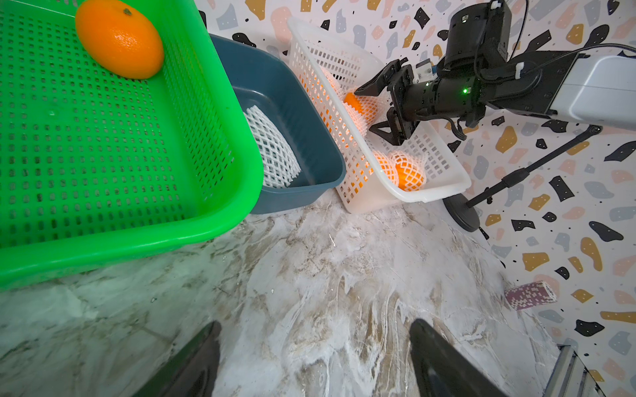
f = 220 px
The real-world distance between the spot at (493, 290) and the bare orange @ (118, 40) is approximately 691 millimetres.
The spot at (231, 125) appears at a camera distance of 186 millimetres.
Of the two, the spot at (564, 377) and the spot at (87, 148), the farther is the spot at (564, 377).
The spot at (493, 290) sits 455 millimetres from the camera.
